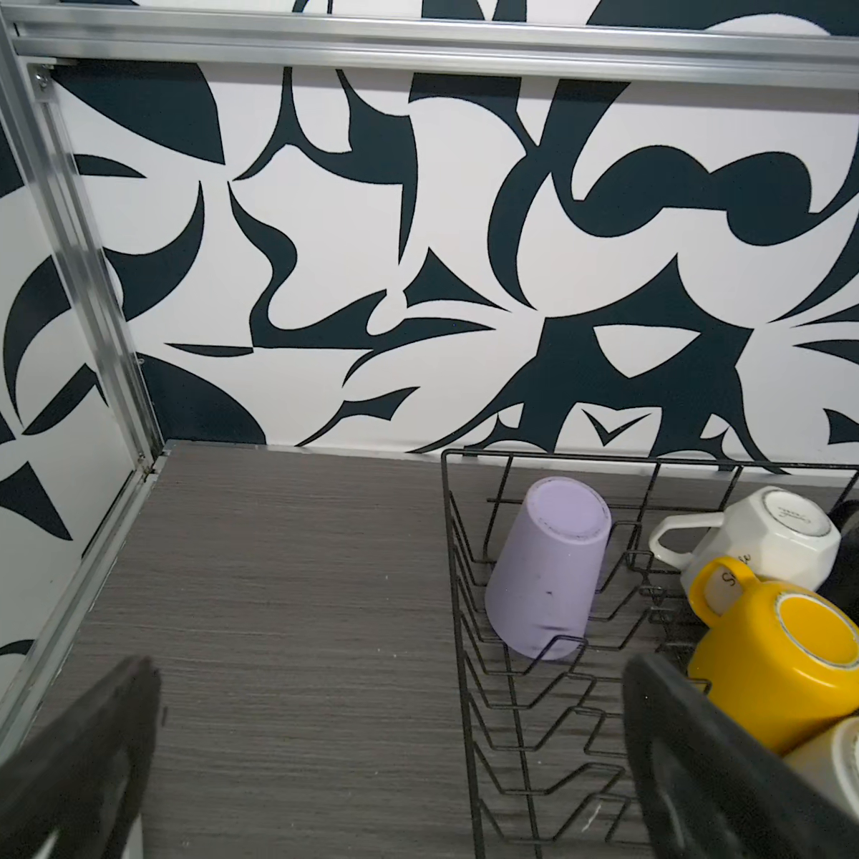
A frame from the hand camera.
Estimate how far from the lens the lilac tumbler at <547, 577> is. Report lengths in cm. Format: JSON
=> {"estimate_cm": 35.5}
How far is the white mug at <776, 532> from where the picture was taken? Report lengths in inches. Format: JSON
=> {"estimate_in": 14.7}
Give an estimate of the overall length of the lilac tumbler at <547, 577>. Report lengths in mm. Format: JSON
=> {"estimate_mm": 145}
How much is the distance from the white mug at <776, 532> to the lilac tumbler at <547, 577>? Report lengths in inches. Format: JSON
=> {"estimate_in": 7.3}
